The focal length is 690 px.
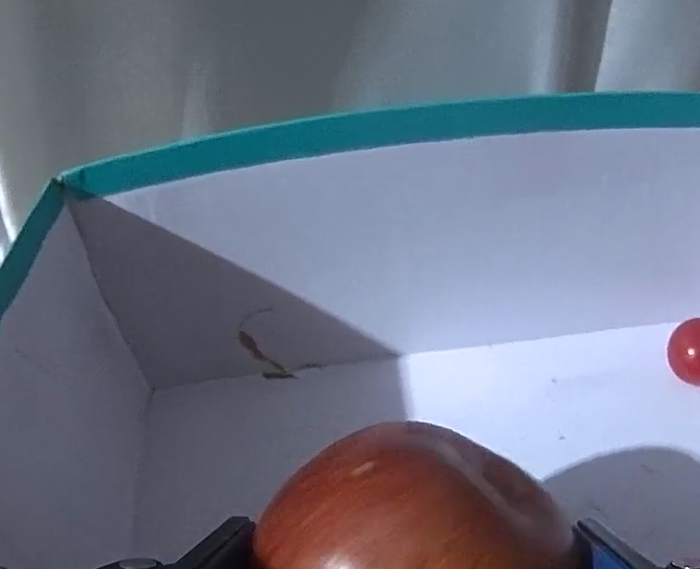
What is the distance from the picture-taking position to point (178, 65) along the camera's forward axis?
1.051 ft

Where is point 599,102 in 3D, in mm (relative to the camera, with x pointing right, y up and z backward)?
(80, 61, -211)

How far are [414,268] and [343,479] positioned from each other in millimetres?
145

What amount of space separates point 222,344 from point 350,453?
0.160m

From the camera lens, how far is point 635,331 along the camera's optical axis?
0.890 ft

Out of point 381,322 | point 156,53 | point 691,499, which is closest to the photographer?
point 691,499

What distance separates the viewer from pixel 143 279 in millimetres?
245

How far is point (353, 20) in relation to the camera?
1.112 ft

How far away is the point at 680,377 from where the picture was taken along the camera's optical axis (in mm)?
247

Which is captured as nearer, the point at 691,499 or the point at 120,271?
the point at 691,499

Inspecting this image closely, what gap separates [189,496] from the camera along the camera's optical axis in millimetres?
241

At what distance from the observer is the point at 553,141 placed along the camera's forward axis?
0.217 metres

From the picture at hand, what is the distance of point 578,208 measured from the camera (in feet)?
0.771

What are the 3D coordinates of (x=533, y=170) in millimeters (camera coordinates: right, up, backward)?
(60, 39, -224)

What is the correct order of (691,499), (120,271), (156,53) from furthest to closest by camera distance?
(156,53)
(120,271)
(691,499)

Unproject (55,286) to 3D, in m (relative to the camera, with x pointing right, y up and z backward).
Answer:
(-0.094, 0.001, -0.209)

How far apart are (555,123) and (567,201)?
3.1 cm

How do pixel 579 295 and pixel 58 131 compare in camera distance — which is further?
pixel 58 131

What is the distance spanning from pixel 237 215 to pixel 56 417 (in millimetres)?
89

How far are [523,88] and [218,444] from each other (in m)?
0.263

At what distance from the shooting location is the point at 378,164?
0.222 m

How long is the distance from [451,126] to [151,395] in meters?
0.162

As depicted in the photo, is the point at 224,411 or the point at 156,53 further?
the point at 156,53
